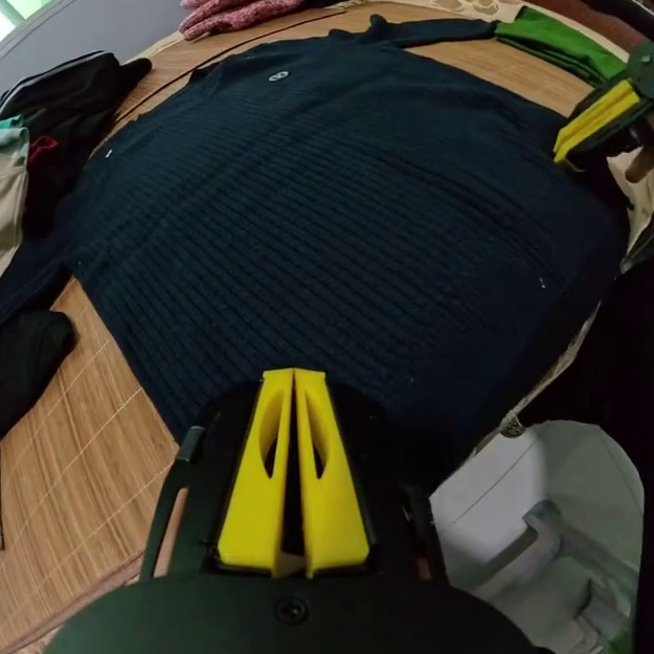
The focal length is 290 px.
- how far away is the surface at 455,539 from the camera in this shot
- Roughly 64.9 cm.
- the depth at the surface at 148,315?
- Around 26.2 cm.
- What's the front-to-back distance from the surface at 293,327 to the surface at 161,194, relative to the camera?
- The surface at 161,194 sits 11.6 cm further back.
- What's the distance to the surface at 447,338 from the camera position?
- About 20.5 cm from the camera.
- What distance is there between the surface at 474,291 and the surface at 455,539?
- It's about 79.2 cm.
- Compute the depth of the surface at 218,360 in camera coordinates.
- About 22.6 cm from the camera.
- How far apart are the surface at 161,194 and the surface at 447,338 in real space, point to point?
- 38.2 cm
